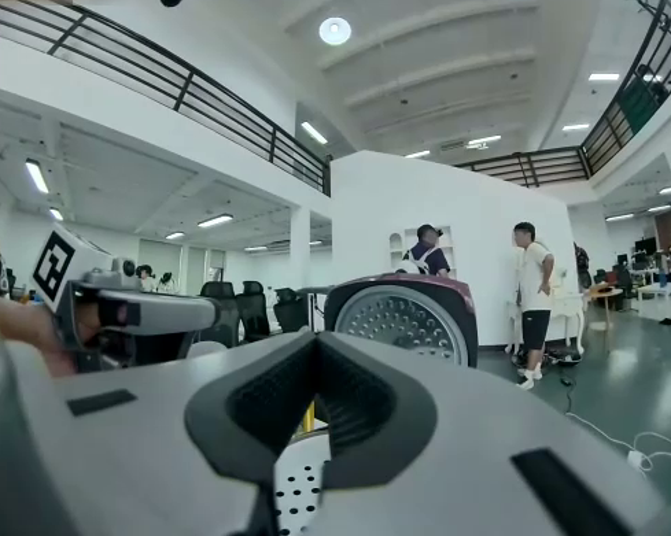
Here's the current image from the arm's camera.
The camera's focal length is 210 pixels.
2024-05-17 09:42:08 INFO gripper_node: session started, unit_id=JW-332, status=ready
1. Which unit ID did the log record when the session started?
JW-332
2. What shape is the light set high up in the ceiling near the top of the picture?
It is round, like a bright disc.
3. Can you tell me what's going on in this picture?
A wide-angle view from a gripper shows a large white indoor space with railed upper balconies, a few people, black office chairs, and a dark red and black object with a round dimpled face just beyond the gripper's jaws.
4. What's the range from the camera to the point at [494, 104]?
4.29 m
5. Which of the point at [301, 206] and the spot at [408, 317] is the camera farther from?
The point at [301, 206]
6. Camera-to-point at [456, 215] range?
2.86 m
7. Based on this photo, what's the distance between the spot at [408, 317] and the point at [235, 69]?
4.04 m
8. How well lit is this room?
Brightly lit by ceiling lights
